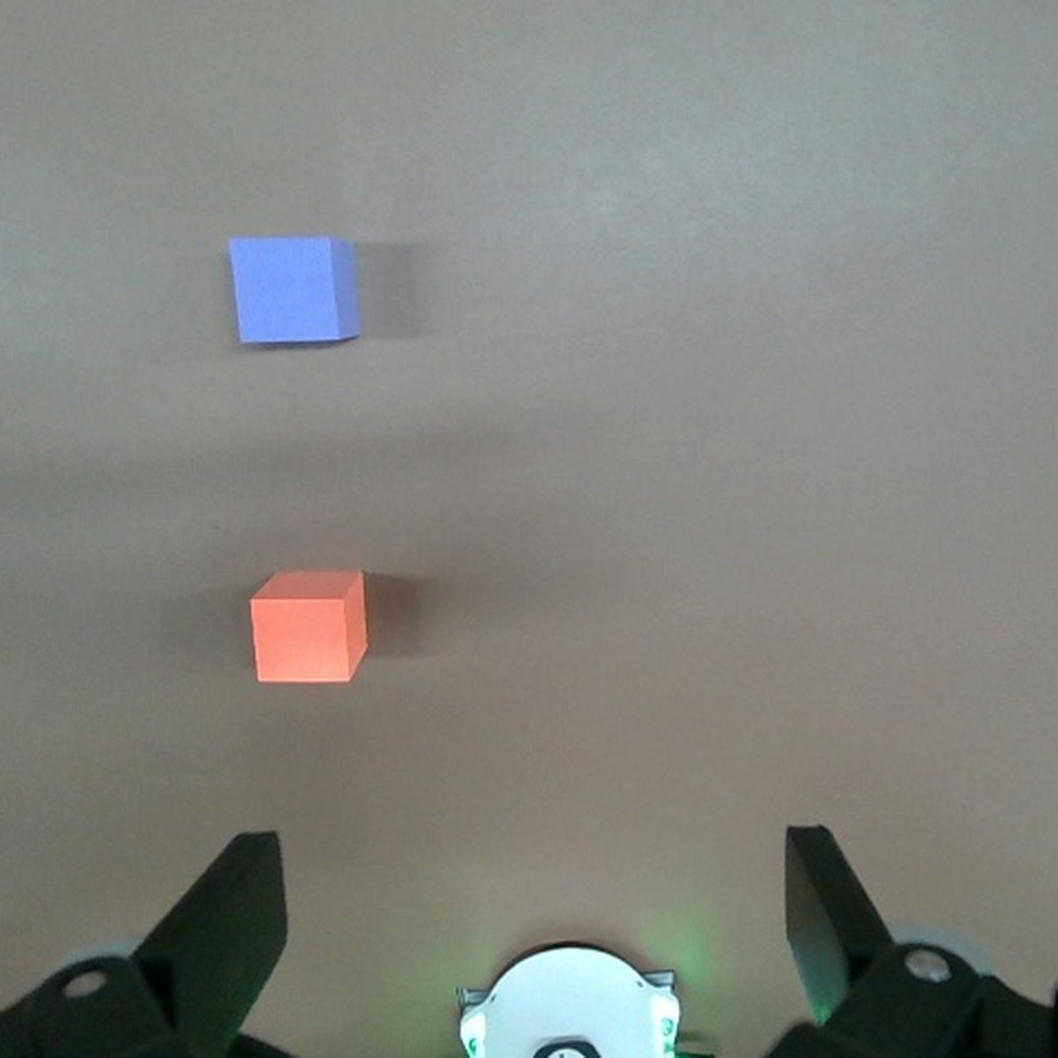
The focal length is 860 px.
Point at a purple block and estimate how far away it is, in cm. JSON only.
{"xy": [292, 289], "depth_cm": 50.6}
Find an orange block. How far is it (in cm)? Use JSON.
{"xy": [309, 627], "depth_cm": 56.7}
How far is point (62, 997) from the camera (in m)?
0.100
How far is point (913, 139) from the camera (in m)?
0.554
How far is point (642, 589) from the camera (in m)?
0.635
